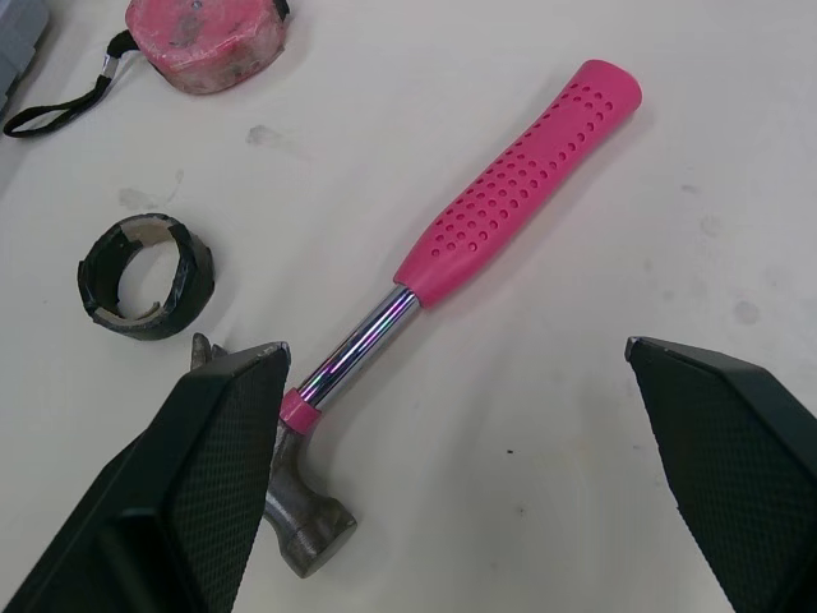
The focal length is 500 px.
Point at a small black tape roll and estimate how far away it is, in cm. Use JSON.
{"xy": [100, 271], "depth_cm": 17.0}
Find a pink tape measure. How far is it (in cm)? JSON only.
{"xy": [206, 45], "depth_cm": 19.5}
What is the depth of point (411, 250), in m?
0.154
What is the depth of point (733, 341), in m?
0.144
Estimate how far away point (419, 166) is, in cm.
18.3
